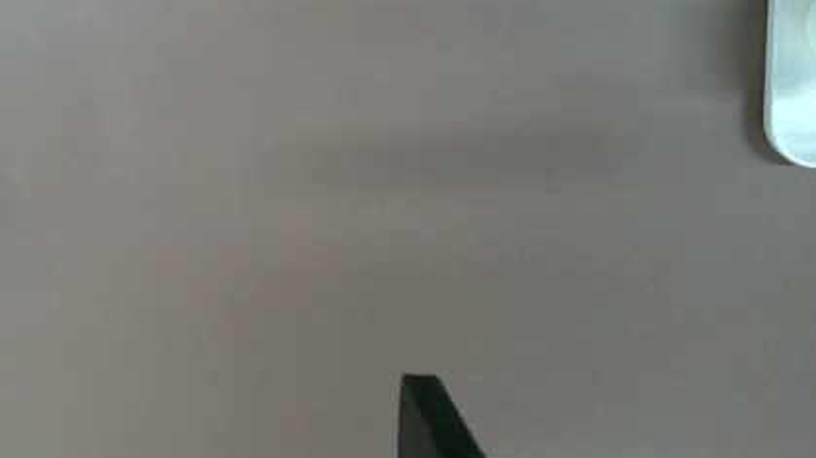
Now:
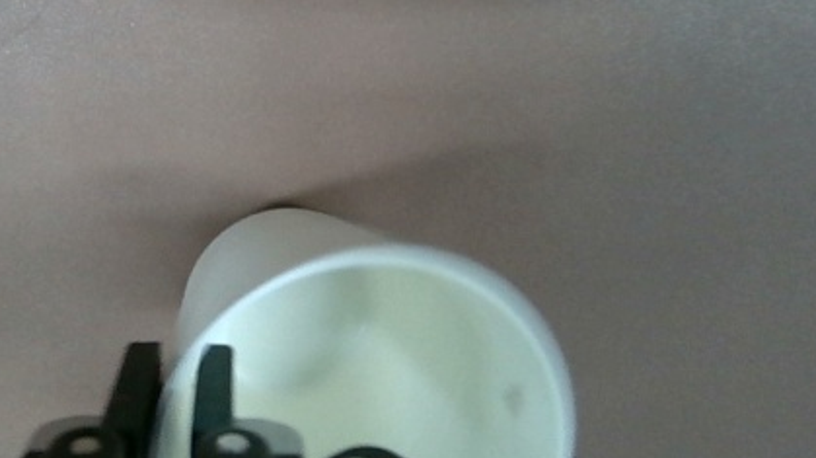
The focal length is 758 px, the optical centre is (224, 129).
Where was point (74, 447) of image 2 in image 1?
on the gripper
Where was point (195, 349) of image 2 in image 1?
moved
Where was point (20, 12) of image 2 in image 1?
out of view
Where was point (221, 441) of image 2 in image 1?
on the gripper
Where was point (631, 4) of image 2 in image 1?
out of view
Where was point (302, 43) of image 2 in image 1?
out of view
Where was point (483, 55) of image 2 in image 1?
out of view
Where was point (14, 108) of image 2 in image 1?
out of view
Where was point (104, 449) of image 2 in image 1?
on the gripper
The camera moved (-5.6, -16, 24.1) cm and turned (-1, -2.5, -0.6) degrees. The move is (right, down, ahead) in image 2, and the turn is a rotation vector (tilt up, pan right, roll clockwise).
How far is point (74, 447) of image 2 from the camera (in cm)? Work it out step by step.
Match in image 1: it moves with the camera, so can't triangulate
Depth ~ 11.9 cm
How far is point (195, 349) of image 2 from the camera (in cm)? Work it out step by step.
Match in image 1: it moved, so can't triangulate
Depth ~ 13.8 cm
